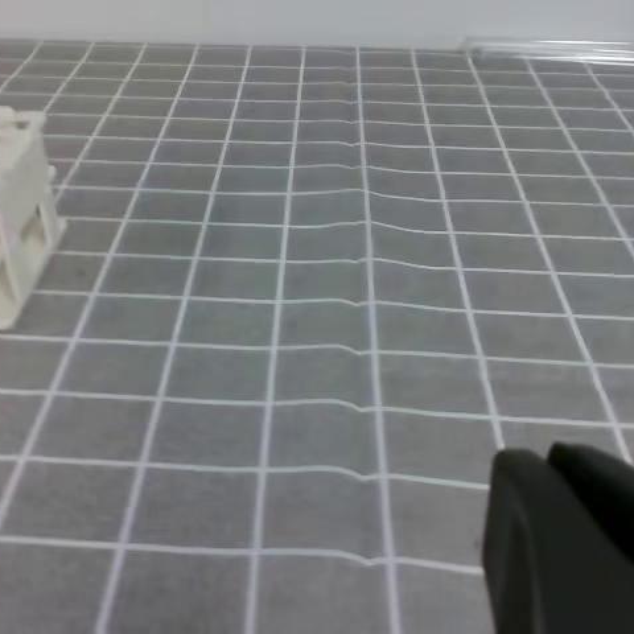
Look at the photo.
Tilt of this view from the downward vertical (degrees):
55
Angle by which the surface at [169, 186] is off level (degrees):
0
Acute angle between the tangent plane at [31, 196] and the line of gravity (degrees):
2
